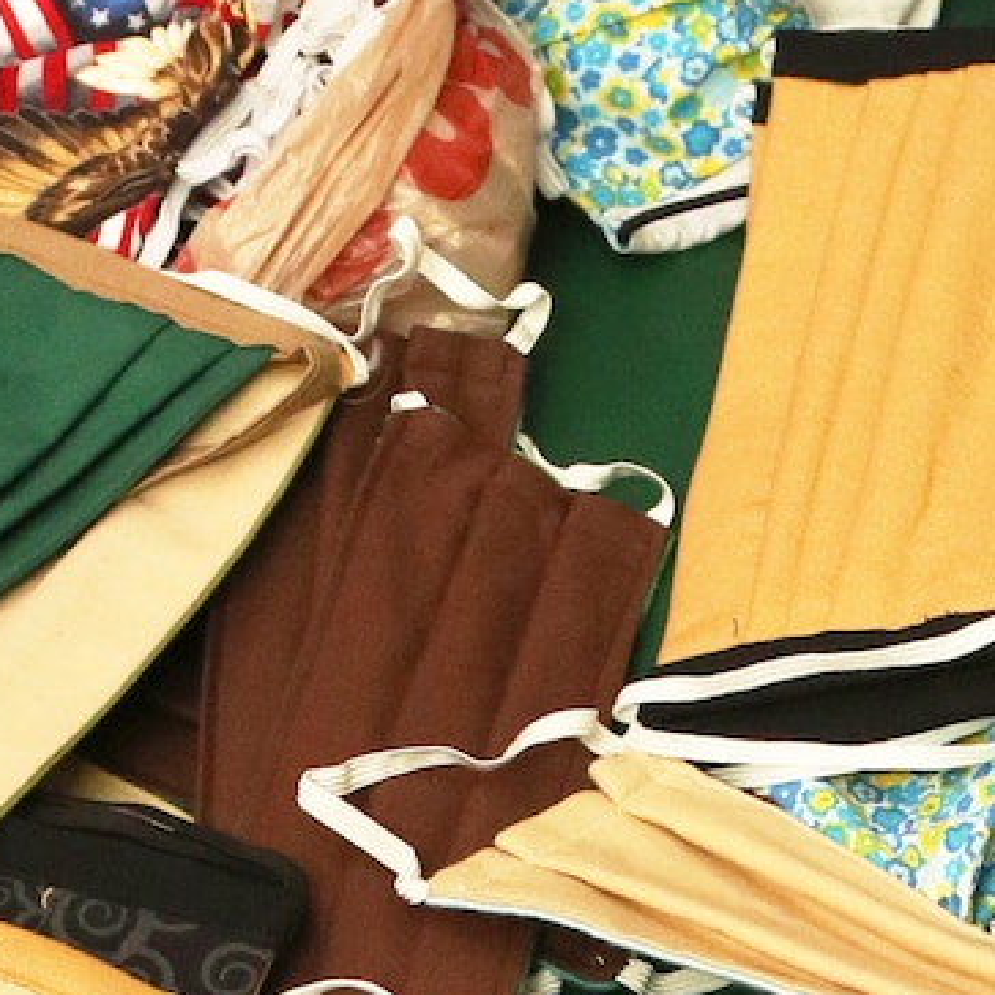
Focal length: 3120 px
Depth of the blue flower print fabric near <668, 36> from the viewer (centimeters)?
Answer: About 90.4 cm.
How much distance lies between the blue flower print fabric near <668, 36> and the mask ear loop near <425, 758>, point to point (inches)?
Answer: About 9.9 in.
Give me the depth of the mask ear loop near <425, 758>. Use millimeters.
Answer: About 769 mm.
